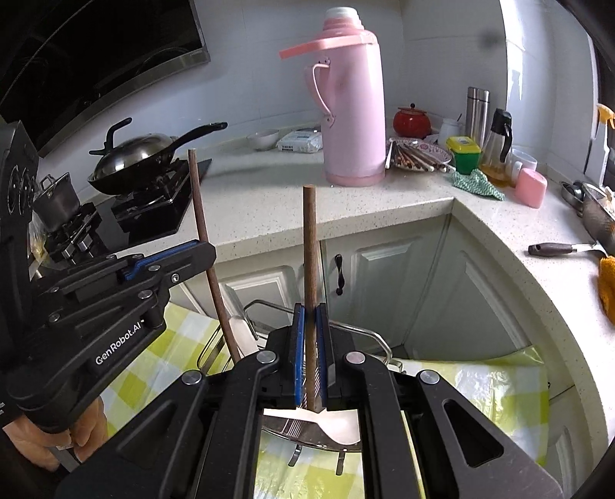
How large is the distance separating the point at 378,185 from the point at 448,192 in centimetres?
14.9

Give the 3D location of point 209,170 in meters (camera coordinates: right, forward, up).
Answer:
(-0.318, 0.676, 0.264)

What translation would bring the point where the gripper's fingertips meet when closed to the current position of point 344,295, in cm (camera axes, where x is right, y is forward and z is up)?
(8.6, 44.2, -6.7)

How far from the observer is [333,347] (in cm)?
8.6

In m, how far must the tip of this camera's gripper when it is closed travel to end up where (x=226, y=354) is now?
0.264

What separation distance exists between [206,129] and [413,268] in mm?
585

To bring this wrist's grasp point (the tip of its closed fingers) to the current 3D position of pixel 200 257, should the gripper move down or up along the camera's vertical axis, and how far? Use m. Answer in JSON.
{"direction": "up", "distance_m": 0.034}

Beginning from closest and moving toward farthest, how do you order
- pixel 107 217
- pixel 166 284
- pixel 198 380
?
pixel 198 380, pixel 166 284, pixel 107 217

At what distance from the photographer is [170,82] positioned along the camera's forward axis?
1.918 feet

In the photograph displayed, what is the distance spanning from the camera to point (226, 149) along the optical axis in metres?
0.808

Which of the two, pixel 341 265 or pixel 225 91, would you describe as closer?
pixel 341 265

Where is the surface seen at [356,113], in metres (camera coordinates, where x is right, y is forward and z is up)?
(0.083, 0.361, 0.248)

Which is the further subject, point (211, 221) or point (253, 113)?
point (253, 113)

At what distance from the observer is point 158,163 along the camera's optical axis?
1.608 ft

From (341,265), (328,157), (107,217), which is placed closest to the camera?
(328,157)

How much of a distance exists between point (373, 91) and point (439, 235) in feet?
1.140

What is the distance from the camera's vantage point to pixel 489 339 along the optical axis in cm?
37.1

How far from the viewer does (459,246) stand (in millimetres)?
449

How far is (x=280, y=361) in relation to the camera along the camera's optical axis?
0.258 ft

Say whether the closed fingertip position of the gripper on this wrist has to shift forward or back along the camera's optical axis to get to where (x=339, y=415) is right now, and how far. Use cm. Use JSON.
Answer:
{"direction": "forward", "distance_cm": 7.7}

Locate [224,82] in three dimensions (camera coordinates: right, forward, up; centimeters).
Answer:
(-30.2, 64.4, 61.2)

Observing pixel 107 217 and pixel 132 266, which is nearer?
pixel 132 266

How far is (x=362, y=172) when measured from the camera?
0.439 m

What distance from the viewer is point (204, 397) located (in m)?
0.061

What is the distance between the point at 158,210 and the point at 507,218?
790 millimetres

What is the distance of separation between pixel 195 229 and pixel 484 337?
2.130 feet

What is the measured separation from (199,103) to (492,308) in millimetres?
1064
